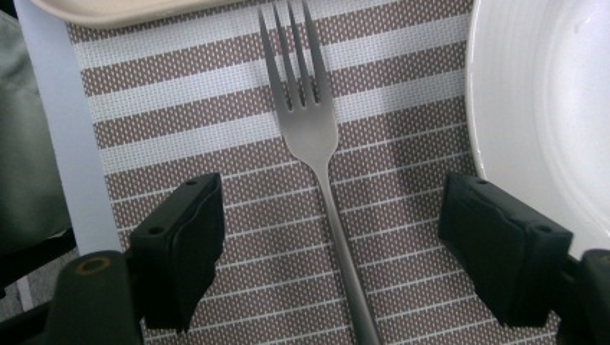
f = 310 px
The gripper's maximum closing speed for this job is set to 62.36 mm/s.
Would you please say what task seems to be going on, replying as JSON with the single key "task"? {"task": "picking up or placing a fork on a striped placemat"}
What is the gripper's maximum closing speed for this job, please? 62.36 mm/s
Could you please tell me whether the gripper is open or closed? The gripper is open.
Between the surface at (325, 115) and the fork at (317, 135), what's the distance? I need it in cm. 0.9
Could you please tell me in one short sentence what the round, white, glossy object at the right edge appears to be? It appears to be a white plate or shallow dish.
